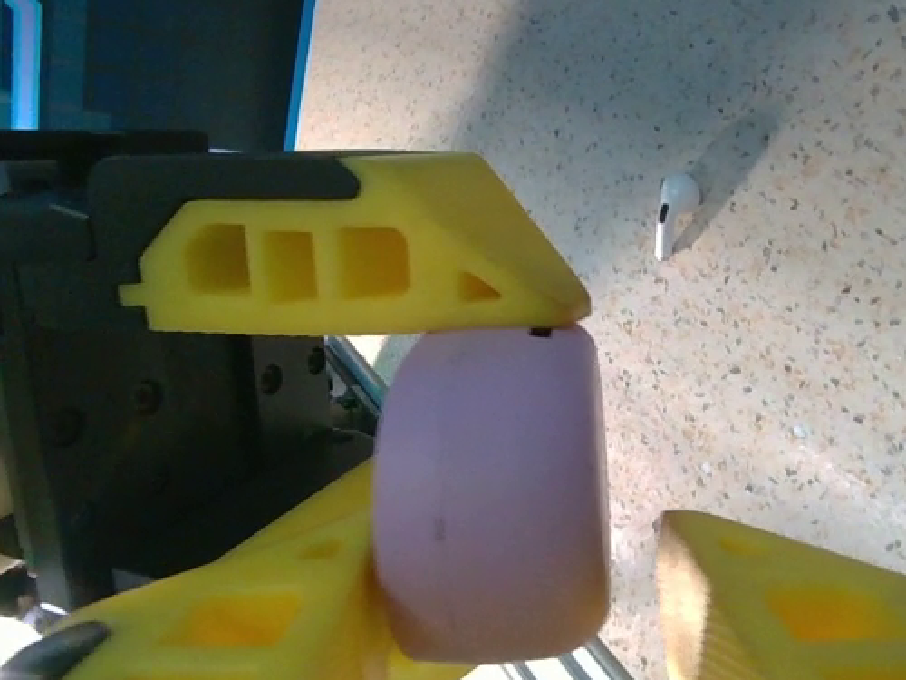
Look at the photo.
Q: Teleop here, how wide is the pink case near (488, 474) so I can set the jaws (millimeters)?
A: 27
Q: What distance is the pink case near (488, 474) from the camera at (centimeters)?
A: 8.1
